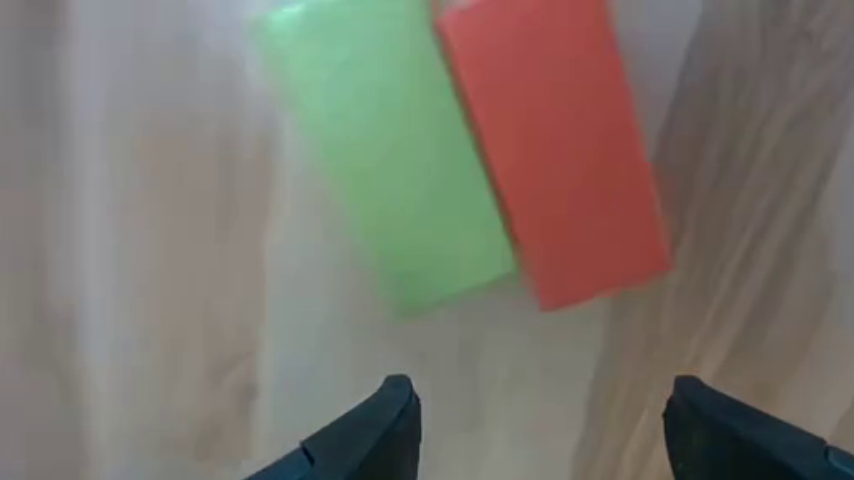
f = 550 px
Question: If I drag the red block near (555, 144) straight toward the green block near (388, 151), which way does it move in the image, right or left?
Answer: Left.

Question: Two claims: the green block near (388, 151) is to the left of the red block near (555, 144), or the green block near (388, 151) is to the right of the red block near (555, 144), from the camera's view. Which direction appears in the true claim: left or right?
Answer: Left.

